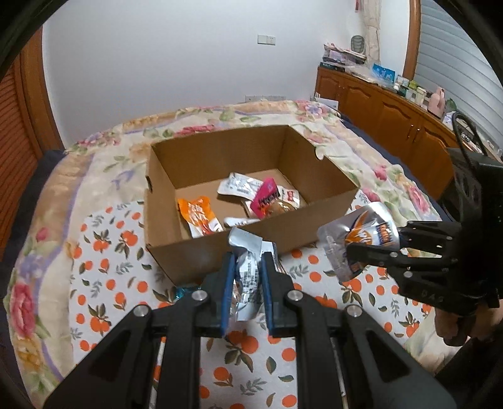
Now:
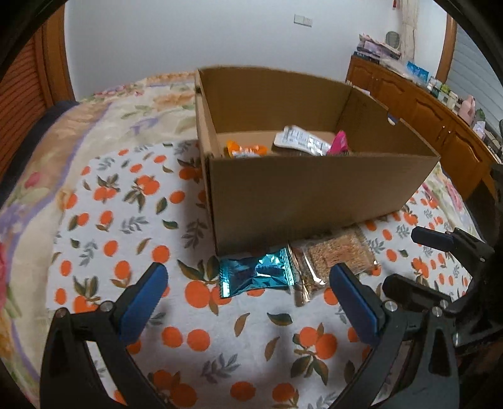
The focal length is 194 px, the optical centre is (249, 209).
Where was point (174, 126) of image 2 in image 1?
hidden
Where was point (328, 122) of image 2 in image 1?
[270, 160]
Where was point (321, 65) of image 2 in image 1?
[288, 81]
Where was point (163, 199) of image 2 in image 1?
[141, 248]
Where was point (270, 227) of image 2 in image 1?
[198, 269]
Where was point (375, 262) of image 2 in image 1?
hidden
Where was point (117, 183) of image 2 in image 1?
[108, 237]
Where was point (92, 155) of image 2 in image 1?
[86, 212]
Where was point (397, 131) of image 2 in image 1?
[325, 165]
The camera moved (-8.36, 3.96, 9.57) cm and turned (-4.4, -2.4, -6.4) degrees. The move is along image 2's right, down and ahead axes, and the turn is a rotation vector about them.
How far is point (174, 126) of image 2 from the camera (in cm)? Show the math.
Same point in image 1: hidden, so can't triangulate
Estimated depth ≈ 39.8 cm
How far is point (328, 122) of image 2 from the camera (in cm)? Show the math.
Same point in image 1: (270, 160)
Lens distortion: too large to triangulate
Estimated depth ≈ 36.1 cm
